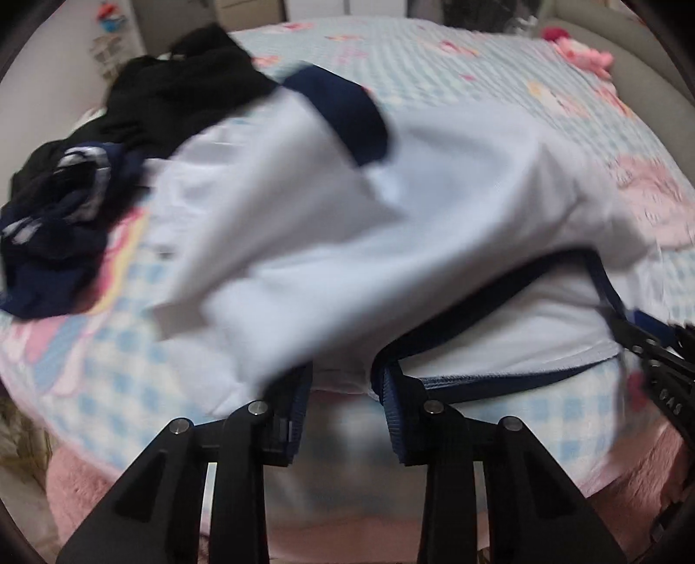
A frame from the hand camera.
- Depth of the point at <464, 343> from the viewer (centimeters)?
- 11.8 centimeters from the camera.
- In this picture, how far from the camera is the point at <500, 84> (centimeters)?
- Estimated at 33.6 centimeters.
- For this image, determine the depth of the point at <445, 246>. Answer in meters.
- 0.081 meters, roughly.
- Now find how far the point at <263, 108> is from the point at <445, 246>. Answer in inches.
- Looks like 12.3 inches.
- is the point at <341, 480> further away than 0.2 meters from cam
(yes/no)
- no
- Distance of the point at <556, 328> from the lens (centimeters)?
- It's roughly 11.1 centimeters from the lens.
